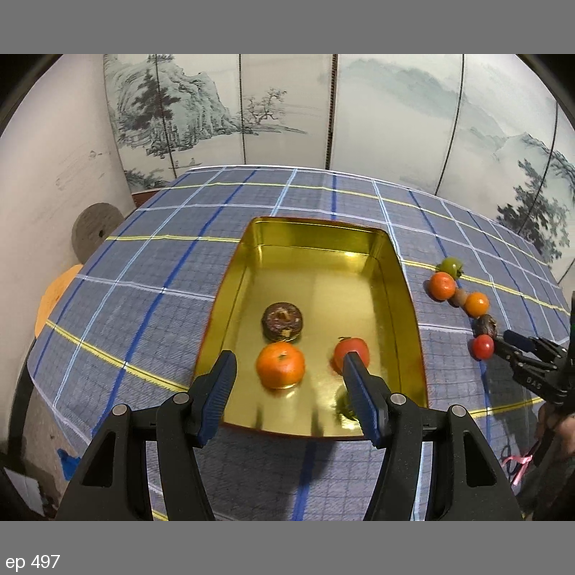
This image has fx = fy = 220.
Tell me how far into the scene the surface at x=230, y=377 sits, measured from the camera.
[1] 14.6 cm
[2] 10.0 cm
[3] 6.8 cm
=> 2
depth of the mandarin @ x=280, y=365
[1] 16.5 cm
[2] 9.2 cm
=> 1
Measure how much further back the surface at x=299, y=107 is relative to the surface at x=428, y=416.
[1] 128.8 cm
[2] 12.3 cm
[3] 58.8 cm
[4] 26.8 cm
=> 3
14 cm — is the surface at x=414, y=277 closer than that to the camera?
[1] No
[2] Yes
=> 1
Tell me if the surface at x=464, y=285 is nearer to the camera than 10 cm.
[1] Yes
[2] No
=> 2
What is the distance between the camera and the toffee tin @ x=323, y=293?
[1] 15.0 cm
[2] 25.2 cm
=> 2
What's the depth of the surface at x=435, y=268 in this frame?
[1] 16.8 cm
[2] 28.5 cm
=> 2
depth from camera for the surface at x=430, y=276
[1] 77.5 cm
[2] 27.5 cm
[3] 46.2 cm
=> 2
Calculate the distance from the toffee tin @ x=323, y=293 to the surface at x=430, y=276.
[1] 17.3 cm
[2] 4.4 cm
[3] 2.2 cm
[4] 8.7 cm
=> 1
